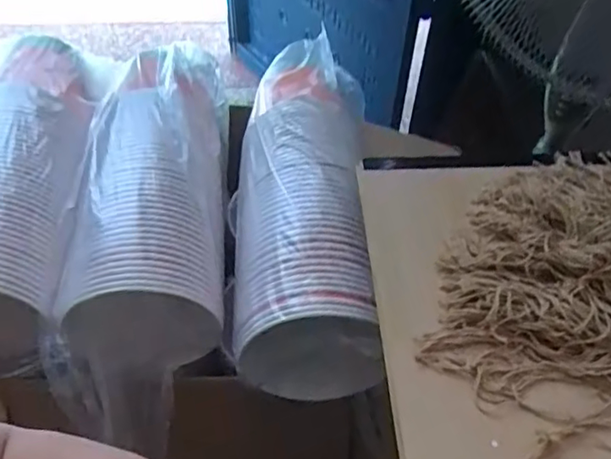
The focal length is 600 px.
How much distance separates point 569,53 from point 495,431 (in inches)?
26.08

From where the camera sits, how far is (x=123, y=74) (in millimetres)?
1001

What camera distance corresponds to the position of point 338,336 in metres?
0.603

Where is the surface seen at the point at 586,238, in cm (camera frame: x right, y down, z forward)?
(25.5, 0.8, 54.6)

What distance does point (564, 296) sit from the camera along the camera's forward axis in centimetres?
50.9

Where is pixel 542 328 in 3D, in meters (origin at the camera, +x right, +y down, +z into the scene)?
(0.196, 0.082, 0.499)

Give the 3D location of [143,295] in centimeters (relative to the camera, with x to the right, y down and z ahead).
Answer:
(-16.1, 6.6, 59.9)

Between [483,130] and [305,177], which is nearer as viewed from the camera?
[305,177]

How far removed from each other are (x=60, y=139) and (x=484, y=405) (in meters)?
0.601

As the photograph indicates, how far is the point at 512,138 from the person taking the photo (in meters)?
1.591

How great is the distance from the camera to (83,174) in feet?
2.336

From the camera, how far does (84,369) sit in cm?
61.2

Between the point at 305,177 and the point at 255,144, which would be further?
the point at 255,144

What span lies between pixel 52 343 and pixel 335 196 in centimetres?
33.6

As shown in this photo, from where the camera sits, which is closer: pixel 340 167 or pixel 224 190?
pixel 340 167

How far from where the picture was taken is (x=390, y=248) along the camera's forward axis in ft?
1.929

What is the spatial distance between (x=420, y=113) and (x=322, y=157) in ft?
2.581

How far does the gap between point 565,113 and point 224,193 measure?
57.3 cm

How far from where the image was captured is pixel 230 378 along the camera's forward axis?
0.693 metres

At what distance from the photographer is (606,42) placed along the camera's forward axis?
0.911 meters

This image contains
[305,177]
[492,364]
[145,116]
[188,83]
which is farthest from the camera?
[188,83]

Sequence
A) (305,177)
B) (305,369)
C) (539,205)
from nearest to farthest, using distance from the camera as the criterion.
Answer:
(539,205) < (305,369) < (305,177)

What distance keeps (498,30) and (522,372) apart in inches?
25.07
